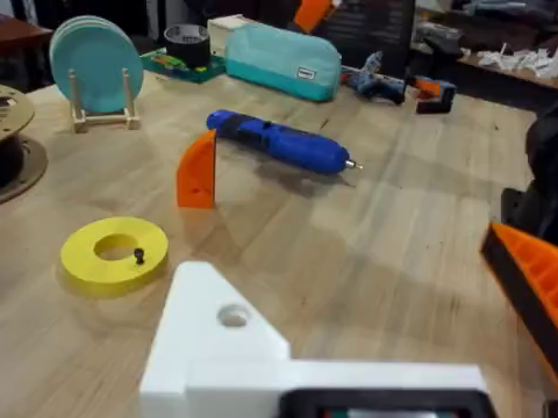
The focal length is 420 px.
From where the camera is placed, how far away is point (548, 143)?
39.4 centimetres

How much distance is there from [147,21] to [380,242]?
8.434 feet

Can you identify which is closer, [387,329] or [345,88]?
[387,329]

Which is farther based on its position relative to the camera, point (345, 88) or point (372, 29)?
point (372, 29)

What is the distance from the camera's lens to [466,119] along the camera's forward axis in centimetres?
78.8

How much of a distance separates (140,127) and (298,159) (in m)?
0.240

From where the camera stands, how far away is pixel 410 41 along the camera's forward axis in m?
1.678

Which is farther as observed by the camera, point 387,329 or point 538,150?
point 538,150

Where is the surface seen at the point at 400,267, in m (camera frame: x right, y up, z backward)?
(0.123, -0.060, -0.426)

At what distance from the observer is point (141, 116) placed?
643 millimetres

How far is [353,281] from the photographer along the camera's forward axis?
40.3cm

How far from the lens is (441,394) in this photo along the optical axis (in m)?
0.099

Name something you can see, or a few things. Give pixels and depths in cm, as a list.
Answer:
- small dark screw (137, 256): 36.1 cm

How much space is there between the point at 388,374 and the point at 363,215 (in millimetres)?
399

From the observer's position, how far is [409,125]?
0.731 m

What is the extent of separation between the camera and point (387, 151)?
0.640 meters

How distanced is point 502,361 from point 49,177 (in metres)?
0.497

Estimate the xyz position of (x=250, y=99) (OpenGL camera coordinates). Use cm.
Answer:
(-5.0, 19.4, -75.0)
